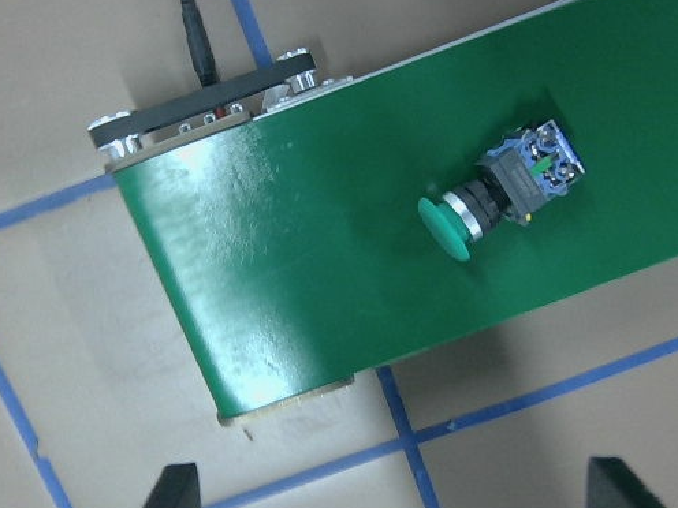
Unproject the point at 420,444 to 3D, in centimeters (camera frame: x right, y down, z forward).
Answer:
(5.7, 13.3, 44.5)

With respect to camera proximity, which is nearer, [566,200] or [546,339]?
[566,200]

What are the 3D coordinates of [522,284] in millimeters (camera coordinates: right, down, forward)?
(99, 17, 343)

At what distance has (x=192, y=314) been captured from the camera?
339 mm

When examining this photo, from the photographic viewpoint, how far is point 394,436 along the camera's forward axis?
44.3 centimetres

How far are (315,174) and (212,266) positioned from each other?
0.073m

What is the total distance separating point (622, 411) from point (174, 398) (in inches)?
12.27

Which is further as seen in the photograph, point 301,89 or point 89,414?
point 89,414

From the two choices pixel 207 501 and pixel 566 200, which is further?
pixel 207 501

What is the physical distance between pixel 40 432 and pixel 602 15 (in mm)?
427

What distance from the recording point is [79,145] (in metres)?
0.391

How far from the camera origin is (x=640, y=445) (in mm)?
454

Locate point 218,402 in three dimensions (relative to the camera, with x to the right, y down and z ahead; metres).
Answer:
(-0.068, 0.083, 0.356)

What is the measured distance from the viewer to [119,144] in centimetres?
32.5

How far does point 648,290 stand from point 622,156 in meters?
0.137

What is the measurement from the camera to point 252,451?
440 mm

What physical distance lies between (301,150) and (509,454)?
27.1 cm

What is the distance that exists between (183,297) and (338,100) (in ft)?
0.430

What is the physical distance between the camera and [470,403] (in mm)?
440

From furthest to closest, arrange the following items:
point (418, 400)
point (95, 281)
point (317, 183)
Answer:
point (418, 400)
point (95, 281)
point (317, 183)

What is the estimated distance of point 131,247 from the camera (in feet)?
1.333

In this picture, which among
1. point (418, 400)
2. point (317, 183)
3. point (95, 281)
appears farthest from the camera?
point (418, 400)

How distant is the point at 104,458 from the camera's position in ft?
1.431
